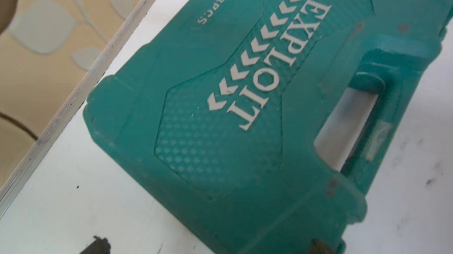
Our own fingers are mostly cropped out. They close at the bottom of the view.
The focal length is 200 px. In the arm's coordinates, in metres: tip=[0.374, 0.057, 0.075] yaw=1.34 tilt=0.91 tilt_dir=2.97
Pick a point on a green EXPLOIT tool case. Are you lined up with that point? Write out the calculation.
Green EXPLOIT tool case: at (208, 117)
Where the gripper would land if lowered vertically: (211, 248)
Gap right in the image ≈ -0.002 m
Gap up in the image ≈ 0.074 m
Image right, in the arm's axes = (cos(yaw), sin(yaw)) = (cos(1.34), sin(1.34)) = (0.229, 0.973)
Image up, in the arm's axes = (-sin(yaw), cos(yaw)) = (-0.973, 0.229)
Move = gap right · image right + gap up · image up = -0.002 · (0.229, 0.973) + 0.074 · (-0.973, 0.229) = (-0.072, 0.015) m
Goal = tip + move = (0.374, 0.057) + (-0.072, 0.015) = (0.302, 0.072) m
Distance to move = √((-0.072)² + 0.015²) = 0.074 m
Lined up (within 0.02 m)? 0.074 ≥ 0.02, so no
